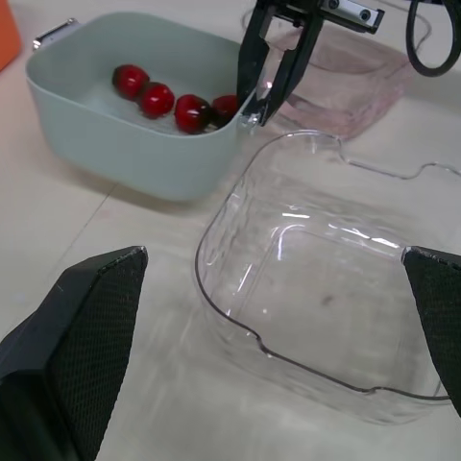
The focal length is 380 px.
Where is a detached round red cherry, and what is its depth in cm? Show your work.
Position in the image: (192, 114)
Endpoints: (175, 113), (211, 113)
Apparent span = 211 − 175 = 36 px
Physical span ≈ 3.0 cm
Depth = focal length × physical span / apparent span = 380 × 3.0 / 36 = 31.7 cm
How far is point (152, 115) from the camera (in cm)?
32.4
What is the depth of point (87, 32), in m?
0.296
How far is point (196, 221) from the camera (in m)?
0.293
